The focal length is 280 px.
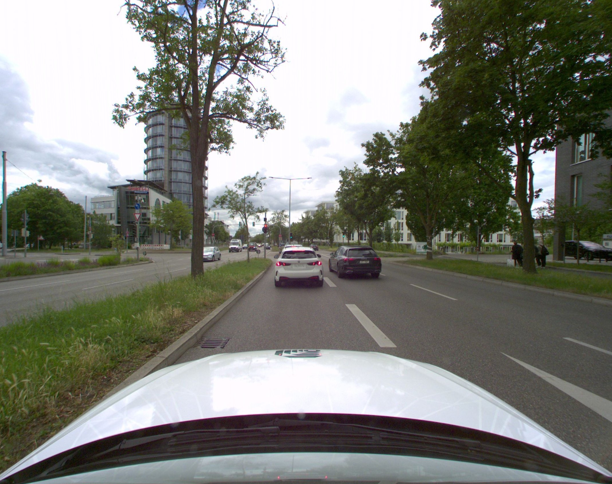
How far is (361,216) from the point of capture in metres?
35.5

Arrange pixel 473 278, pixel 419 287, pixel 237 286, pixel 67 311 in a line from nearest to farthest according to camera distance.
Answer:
pixel 67 311 → pixel 237 286 → pixel 419 287 → pixel 473 278

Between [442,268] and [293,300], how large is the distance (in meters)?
10.4

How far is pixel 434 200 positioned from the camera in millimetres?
21284

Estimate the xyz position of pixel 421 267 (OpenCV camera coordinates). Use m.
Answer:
(6.72, 1.44, 16.61)

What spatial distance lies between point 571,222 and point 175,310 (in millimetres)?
21312

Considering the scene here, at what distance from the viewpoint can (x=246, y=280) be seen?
1052 cm

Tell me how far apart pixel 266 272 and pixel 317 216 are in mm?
51550

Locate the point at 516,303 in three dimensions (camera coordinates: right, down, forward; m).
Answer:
(5.23, 1.50, 7.18)

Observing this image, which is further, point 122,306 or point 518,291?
point 518,291

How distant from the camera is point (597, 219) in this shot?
14.2m

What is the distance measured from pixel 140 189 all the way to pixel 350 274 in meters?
70.7

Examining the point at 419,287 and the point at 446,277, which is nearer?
the point at 419,287

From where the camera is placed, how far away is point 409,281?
36.8ft

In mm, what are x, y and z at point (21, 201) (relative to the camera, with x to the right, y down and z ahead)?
(-54191, -7541, 50624)

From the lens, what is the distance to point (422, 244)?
33.7 m

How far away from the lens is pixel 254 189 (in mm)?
19274

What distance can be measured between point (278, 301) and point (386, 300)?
291 cm

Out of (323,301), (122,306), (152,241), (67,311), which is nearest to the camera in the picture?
(67,311)

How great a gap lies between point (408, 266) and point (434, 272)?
3960 mm

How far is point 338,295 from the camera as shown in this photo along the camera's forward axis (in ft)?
27.7

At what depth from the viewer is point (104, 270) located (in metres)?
18.6
